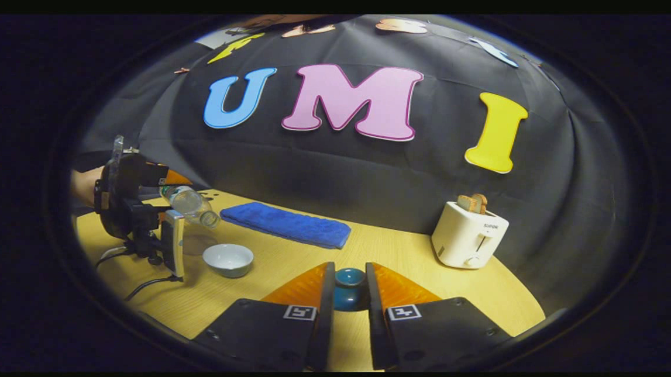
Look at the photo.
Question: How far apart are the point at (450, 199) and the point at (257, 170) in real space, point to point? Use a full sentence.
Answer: The Euclidean distance from the point at (450, 199) to the point at (257, 170) measures 65.7 cm.

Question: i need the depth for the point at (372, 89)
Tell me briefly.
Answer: The depth at the point at (372, 89) is 41.7 cm.

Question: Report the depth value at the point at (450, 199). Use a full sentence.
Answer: Measured from the camera, the point at (450, 199) is 46.4 cm away.

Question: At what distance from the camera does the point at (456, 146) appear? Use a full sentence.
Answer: From where the picture was taken, the point at (456, 146) is about 41.1 cm away.

